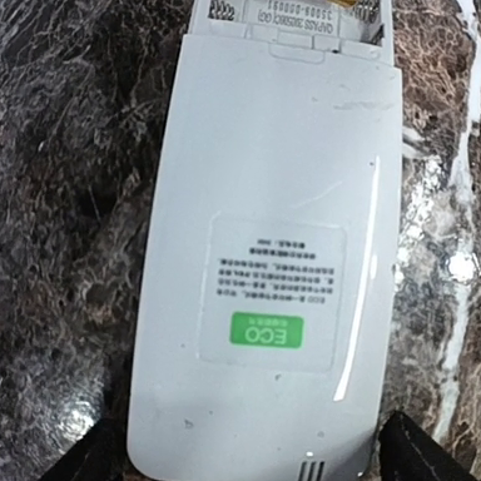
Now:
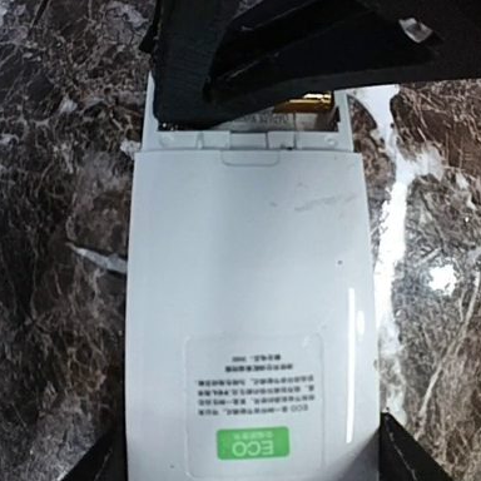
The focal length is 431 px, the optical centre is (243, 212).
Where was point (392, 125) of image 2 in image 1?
[474, 14]
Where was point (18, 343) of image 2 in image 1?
[109, 129]
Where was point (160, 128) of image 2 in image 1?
moved
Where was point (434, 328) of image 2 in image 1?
out of view
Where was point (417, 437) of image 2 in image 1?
out of view
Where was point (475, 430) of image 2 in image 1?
out of view
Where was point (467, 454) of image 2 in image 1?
out of view
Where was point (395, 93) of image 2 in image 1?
out of view
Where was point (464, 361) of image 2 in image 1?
out of view
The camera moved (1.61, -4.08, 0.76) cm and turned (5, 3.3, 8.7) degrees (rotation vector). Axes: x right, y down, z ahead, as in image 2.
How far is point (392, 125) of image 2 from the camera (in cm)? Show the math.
Match in image 1: (474, 14)
Lens distortion: too large to triangulate
Depth ≈ 12.4 cm
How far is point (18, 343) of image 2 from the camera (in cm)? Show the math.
Match in image 1: (109, 129)
Lens distortion: too large to triangulate
Depth ≈ 9.9 cm
